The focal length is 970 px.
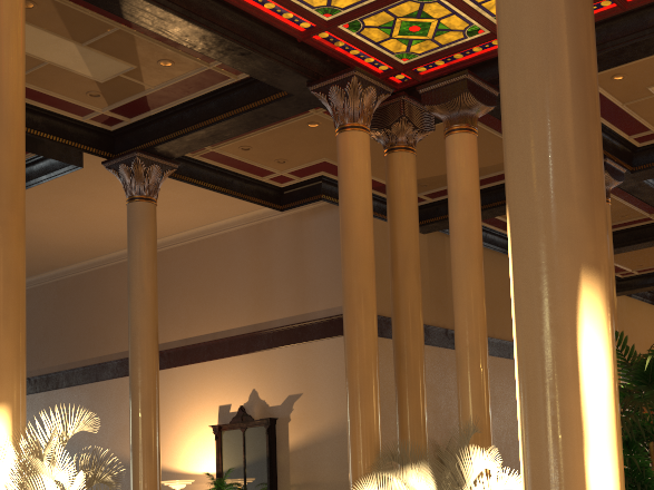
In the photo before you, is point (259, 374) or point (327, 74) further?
point (259, 374)

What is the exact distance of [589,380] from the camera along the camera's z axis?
307cm

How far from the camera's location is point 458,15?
996cm

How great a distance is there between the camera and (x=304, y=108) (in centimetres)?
1142

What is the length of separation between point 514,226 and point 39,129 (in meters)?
9.77

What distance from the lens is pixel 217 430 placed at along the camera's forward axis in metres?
16.0

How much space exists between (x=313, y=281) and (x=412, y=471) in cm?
624

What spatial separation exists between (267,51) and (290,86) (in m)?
0.69

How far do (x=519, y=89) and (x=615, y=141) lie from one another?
1034 centimetres

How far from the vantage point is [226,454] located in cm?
1590

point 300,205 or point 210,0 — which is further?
point 300,205

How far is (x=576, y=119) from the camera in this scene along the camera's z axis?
10.8 ft

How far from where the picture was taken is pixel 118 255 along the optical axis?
18.7m

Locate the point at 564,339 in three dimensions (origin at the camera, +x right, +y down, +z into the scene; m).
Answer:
(0.78, 0.30, 3.11)

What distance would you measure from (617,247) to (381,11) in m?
9.44

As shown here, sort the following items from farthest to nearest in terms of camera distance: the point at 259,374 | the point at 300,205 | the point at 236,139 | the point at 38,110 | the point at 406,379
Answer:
the point at 259,374
the point at 300,205
the point at 236,139
the point at 38,110
the point at 406,379

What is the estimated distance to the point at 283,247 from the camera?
16.0 metres

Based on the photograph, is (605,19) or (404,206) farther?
(404,206)

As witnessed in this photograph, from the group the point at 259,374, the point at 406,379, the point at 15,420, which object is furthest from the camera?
the point at 259,374

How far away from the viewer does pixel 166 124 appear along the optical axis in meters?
12.3

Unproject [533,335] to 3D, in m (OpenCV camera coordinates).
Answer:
(0.69, 0.29, 3.17)

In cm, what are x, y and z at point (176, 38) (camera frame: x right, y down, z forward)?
(-139, -189, 983)

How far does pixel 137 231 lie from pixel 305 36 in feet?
11.9
